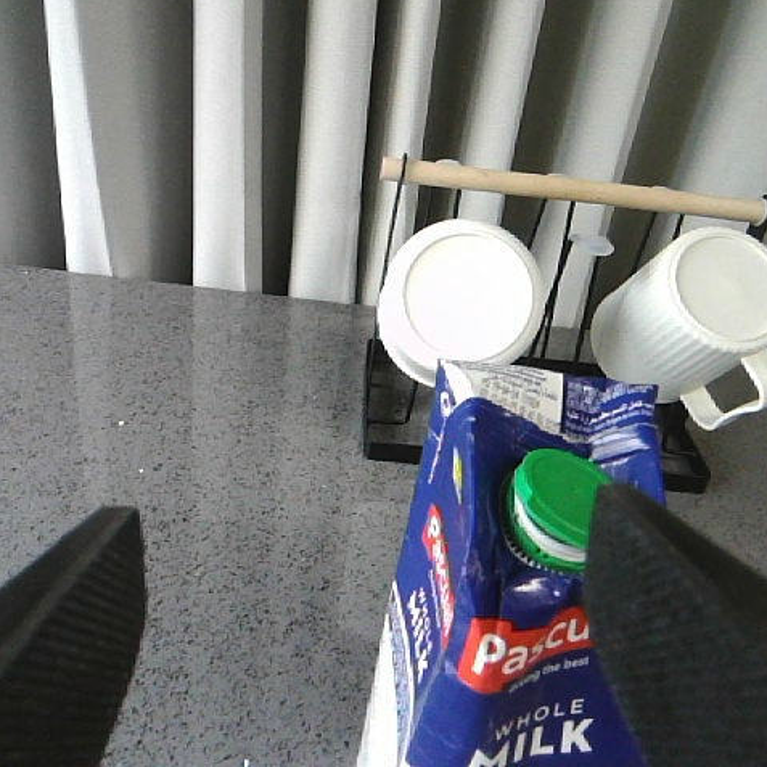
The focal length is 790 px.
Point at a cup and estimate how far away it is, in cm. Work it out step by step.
Pixel: (700, 312)
Edge pixels: (648, 264), (766, 406)
Span in pixels = √((766 − 648)² + (406 − 264)²) = 185 px
Physical span ≈ 9.8 cm
Depth = focal length × physical span / span in pixels = 790 × 9.8 / 185 = 41.8 cm
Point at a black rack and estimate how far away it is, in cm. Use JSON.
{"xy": [389, 393], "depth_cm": 56.1}
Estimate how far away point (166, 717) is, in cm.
34.1
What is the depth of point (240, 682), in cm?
35.9
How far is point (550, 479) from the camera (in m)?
0.201
